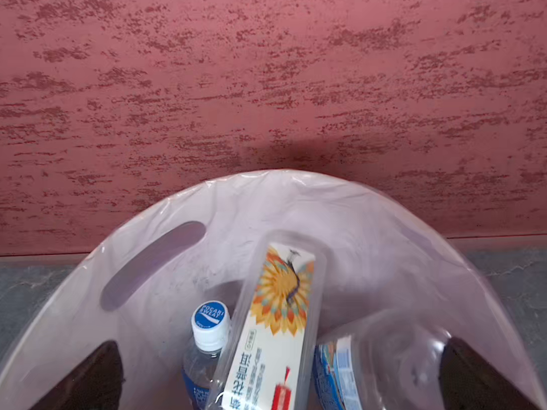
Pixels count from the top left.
If the aim is to nudge the blue-capped bottle at pixel (209, 333) so it ends up nearer the pale blue label at pixel (350, 388), should the gripper contact the blue-capped bottle at pixel (209, 333) on its left or right side from the camera's perspective? Return JSON. -> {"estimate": "left"}
Which of the blue-capped bottle at pixel (209, 333) or the pale blue label at pixel (350, 388) does not have the other one to its left, from the camera's view? Return JSON. -> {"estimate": "the blue-capped bottle"}
